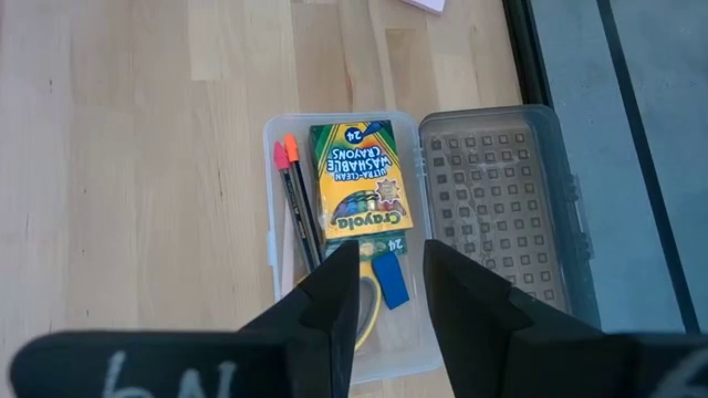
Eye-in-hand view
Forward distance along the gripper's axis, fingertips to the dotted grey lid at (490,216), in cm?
22.1

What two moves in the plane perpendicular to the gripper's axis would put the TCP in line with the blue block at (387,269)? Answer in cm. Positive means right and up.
+1.9, -10.9

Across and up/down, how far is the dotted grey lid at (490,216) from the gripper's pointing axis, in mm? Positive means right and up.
+122, -82

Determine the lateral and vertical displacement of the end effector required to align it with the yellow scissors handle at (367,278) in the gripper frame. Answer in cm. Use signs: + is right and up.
+0.2, -11.7

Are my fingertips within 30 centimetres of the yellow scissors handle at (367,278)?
yes

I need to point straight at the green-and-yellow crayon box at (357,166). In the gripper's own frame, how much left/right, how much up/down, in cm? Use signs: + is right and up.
-0.7, -2.4

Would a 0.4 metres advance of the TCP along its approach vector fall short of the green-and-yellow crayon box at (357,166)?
no

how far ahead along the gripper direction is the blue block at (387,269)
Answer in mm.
168

